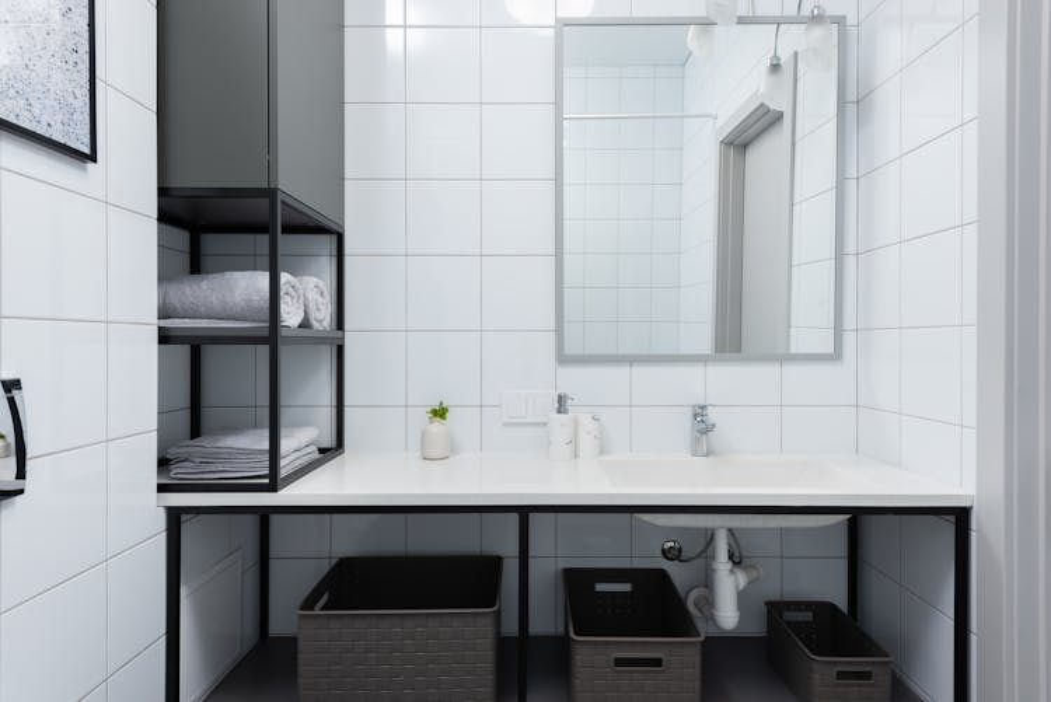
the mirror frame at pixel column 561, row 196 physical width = 0.7 m
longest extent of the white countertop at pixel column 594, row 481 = 1.7 m
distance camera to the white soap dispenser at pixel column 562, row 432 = 1.8 m
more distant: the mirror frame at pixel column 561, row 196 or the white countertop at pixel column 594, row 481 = the mirror frame
